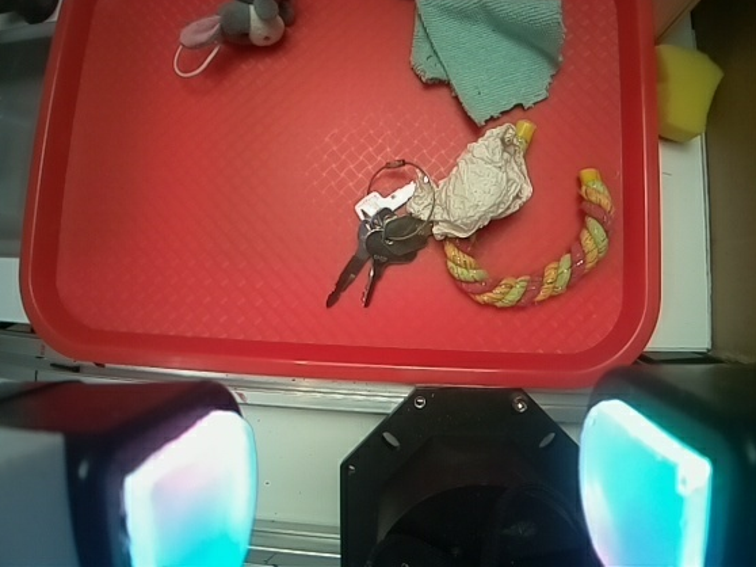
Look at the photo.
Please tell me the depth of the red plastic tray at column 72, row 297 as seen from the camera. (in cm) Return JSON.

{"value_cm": 27.4}

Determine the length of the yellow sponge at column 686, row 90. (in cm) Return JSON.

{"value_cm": 5.6}

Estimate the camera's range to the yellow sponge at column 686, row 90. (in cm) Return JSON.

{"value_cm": 25.7}

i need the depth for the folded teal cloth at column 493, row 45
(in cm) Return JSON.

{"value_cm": 26.6}

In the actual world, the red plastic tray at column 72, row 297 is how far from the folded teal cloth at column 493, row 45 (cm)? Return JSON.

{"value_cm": 30.8}

